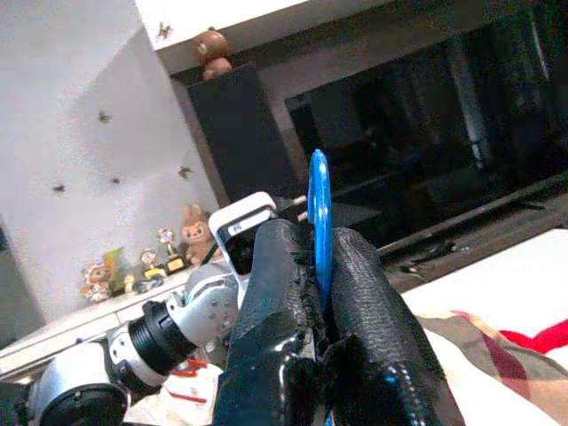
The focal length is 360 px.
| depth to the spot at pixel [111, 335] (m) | 0.32 |
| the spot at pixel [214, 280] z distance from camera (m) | 0.32 |
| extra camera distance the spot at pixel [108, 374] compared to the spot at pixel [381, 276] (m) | 0.22 |
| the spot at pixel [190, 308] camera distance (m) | 0.31 |
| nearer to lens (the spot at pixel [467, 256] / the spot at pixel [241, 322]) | spot at pixel [241, 322] |
